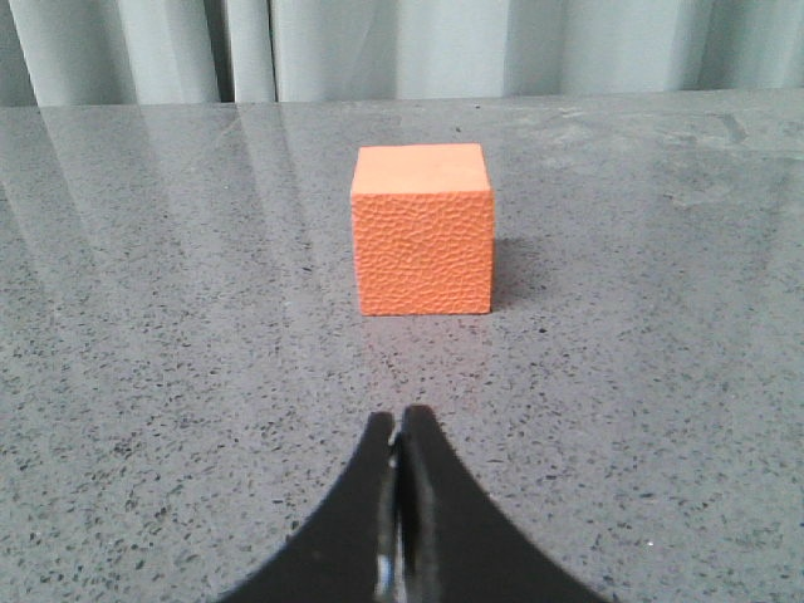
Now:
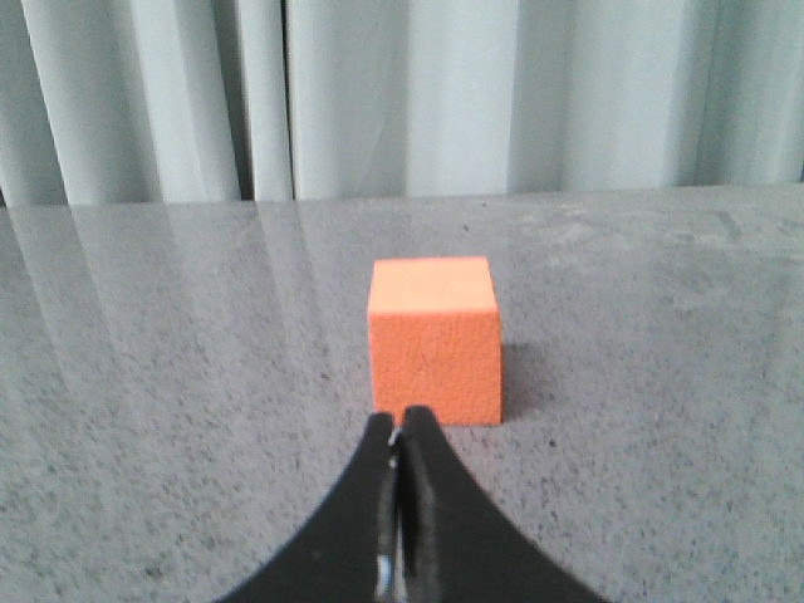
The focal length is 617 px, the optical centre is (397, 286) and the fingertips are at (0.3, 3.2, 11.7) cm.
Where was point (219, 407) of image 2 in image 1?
[194, 297]
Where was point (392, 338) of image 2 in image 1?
[377, 221]
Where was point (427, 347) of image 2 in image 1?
[415, 230]
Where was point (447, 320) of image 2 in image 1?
[436, 203]
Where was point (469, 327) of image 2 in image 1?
[459, 210]
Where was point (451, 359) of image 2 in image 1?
[439, 243]
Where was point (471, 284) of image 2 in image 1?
[463, 167]
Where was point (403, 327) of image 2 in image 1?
[389, 209]
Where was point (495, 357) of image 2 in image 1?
[486, 241]
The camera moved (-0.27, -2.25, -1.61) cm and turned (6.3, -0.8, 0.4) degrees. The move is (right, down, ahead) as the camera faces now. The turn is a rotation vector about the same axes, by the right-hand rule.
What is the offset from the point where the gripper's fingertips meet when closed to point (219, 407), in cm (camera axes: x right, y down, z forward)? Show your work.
Same point in image 1: (194, 297)
Lens distortion: small
Corrected for the turn = (194, 297) rotated by (-6.3, 0.8, -0.4) degrees = (202, 366)
Disparity in y = 366 - 407 = -41 px
Pixels from centre = 366 - 286 = 80 px
Depth = (focal length * move down - pixels from centre * move ahead) / disparity = (617 * (-2.25) - 80 * (-1.61)) / (-41) = (-1388.25 - (-128.8)) / (-41) = -1259.45 / (-41) = 30.7 cm
Right of the camera = (x - centre x) * depth / focal length = (219 - 397) * 30.7 / 617 = -8.9 cm
Down from the camera = (y - centre y) * depth / focal length = (407 - 286) * 30.7 / 617 = 6.0 cm
Offset = (right, down, depth) - fingertips = (-8.9, 6.0, 30.7) - (0.3, 3.2, 11.7) = (-9.2, 2.8, 19.0) cm
Between the fingers? no
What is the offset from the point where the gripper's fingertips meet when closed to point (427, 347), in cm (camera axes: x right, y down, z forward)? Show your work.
Same point in image 1: (415, 230)
Lens distortion: small
Corrected for the turn = (415, 230) rotated by (-6.3, 0.8, -0.4) degrees = (423, 298)
Disparity in y = 298 - 347 = -49 px
Pixels from centre = 298 - 286 = 12 px
Depth = (focal length * move down - pixels from centre * move ahead) / disparity = (617 * (-2.25) - 12 * (-1.61)) / (-49) = (-1388.25 - (-19.32)) / (-49) = -1368.93 / (-49) = 27.9 cm
Right of the camera = (x - centre x) * depth / focal length = (427 - 397) * 27.9 / 617 = 1.4 cm
Down from the camera = (y - centre y) * depth / focal length = (347 - 286) * 27.9 / 617 = 2.8 cm
Offset = (right, down, depth) - fingertips = (1.4, 2.8, 27.9) - (0.3, 3.2, 11.7) = (1.1, -0.4, 16.2) cm
Between the fingers? no
